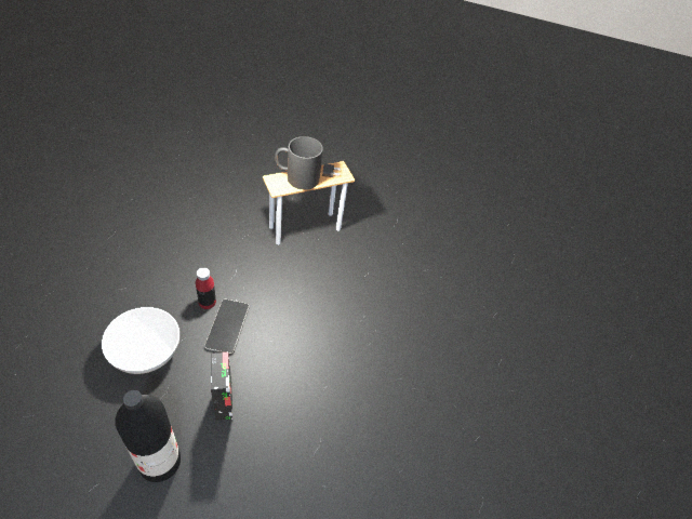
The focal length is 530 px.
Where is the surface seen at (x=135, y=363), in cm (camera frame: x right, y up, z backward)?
(-50.9, -25.2, -128.8)

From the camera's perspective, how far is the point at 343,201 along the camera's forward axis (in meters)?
1.56

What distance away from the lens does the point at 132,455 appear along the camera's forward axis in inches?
40.36

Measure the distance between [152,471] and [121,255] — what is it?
65.2 cm

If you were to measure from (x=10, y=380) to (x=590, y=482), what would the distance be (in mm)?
1361

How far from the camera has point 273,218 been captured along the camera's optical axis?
159.6cm

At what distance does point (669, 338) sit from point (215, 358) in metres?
1.26

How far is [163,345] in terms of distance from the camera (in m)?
1.33

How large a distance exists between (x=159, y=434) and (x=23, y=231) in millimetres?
877

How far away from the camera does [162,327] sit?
4.399 ft

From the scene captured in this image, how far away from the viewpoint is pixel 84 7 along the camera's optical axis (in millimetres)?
2335

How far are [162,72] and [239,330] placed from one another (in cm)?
123.4

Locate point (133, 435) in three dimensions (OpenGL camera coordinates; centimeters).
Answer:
(-37.7, -31.1, -94.6)

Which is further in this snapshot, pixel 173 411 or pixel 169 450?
pixel 173 411

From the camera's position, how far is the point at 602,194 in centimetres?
191.6

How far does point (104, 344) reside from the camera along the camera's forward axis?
49.32 inches

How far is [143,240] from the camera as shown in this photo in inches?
60.61

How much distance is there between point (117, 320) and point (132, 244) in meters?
0.30

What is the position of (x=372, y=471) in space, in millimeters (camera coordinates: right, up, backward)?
(58, -474, -1194)
